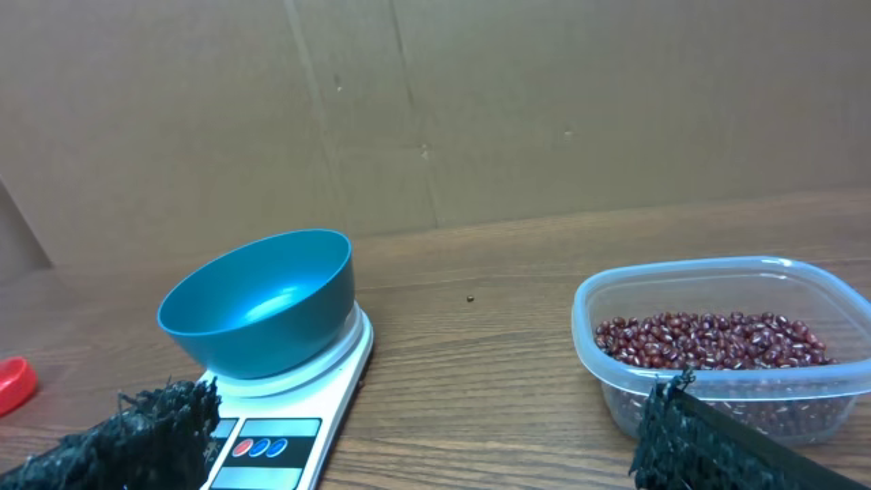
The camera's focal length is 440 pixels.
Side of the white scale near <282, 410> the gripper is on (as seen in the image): right
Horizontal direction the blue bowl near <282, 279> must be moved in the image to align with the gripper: right.
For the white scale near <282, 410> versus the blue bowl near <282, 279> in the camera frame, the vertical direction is down.
